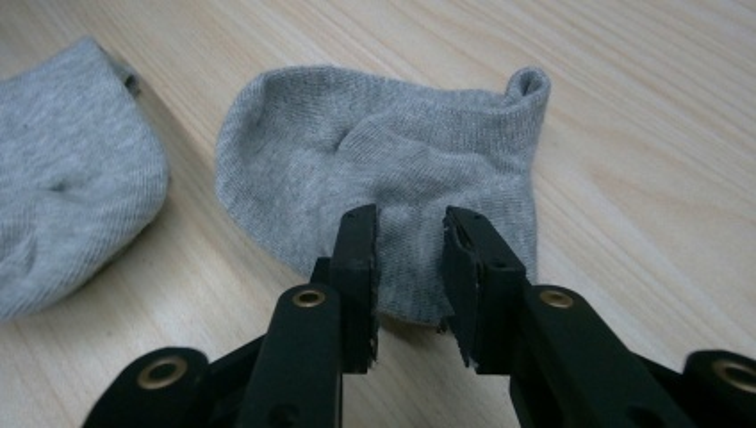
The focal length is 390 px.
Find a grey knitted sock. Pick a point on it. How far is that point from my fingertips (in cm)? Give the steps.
Where the fingertips would meet: at (408, 236), depth ≈ 11.2 cm
Grey knitted sock: at (343, 138), depth ≈ 10.9 cm
Ahead = object depth − fingertip depth = 10.9 − 11.2 = -0.3 cm
Right of the fingertips ≈ -1.8 cm
Down from the fingertips ≈ -2.8 cm
Total distance = √(ahead² + right² + down²) = √((-0.3)² + (-1.8)² + (-2.8)²) = 3.3 cm
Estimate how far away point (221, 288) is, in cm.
11.3
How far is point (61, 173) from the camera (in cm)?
11.5
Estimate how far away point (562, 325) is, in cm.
5.9
